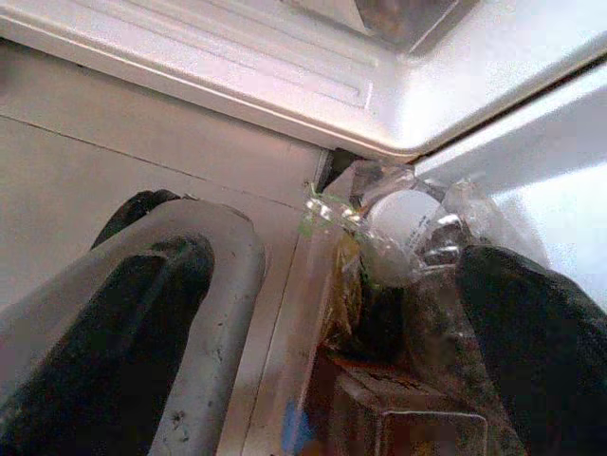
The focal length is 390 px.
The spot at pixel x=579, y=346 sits 6.2 centimeters from the camera.
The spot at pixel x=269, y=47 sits 29.6 centimeters from the camera.
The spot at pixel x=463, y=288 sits 10.3 centimeters from the camera.
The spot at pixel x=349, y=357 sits 27.9 centimeters from the camera.
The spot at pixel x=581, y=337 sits 6.2 centimeters from the camera.
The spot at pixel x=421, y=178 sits 30.4 centimeters from the camera.
